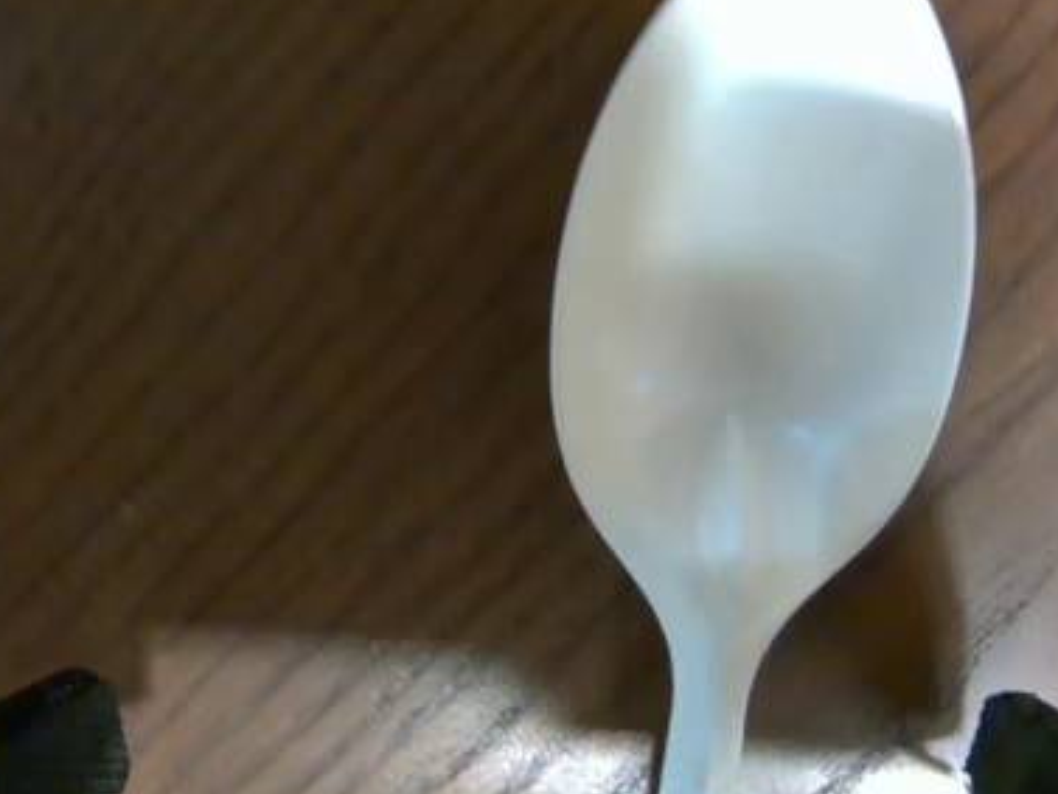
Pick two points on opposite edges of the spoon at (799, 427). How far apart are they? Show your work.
True size ≈ 3.7 cm
Endpoints: (558, 411), (933, 437)
Size in pixels = √((933 − 558)² + (437 − 411)²) = 376 px
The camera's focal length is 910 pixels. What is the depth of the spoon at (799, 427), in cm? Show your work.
Distance = focal length × true size / size in pixels = 910 × 3.7 / 376 = 9.0 cm
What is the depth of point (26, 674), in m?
0.10
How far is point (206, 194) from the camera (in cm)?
9.2
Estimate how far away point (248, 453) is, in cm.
9.8
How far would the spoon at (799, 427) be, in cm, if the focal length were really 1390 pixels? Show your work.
Distance = focal length × true size / size in pixels = 1390 × 3.7 / 376 = 13.7 cm
